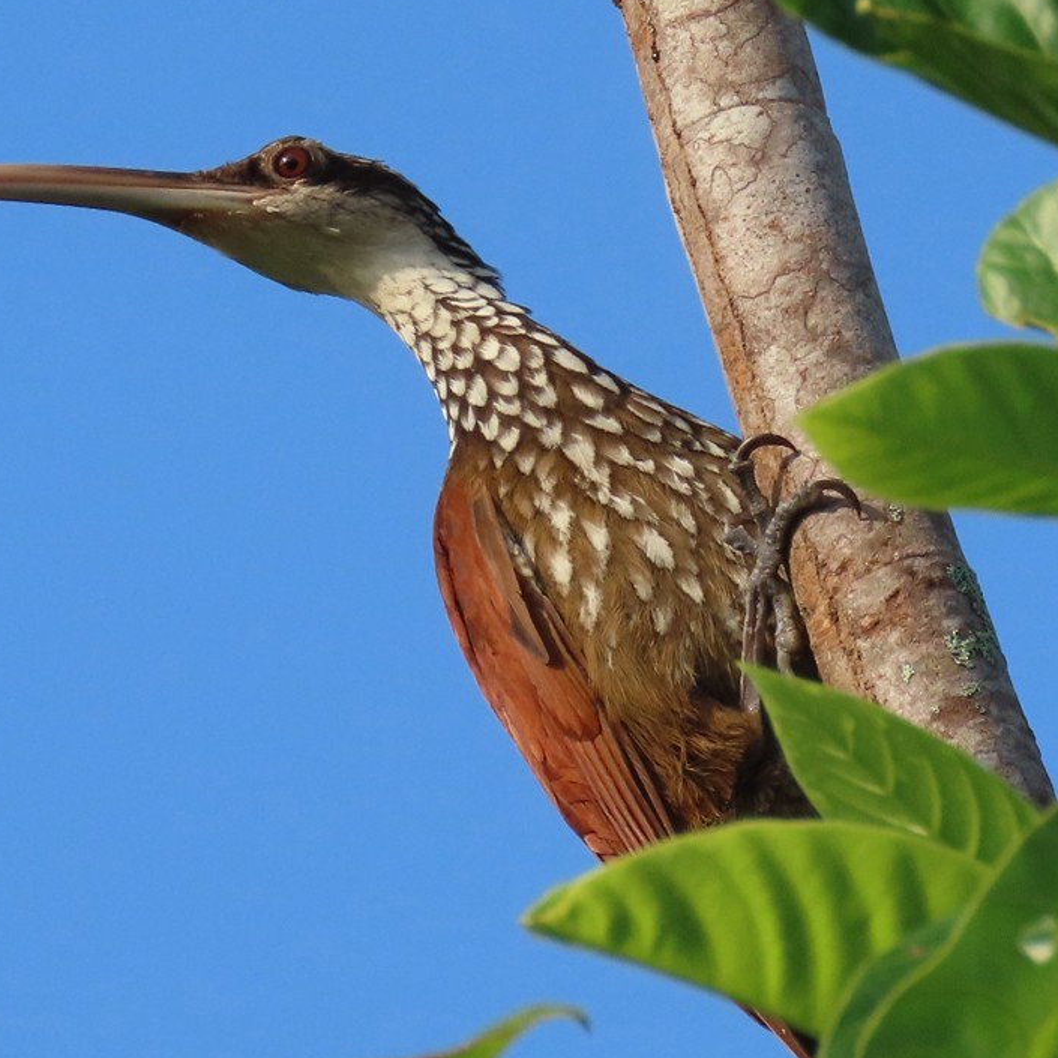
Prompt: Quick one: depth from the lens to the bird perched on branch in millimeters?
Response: 531 millimetres from the camera.

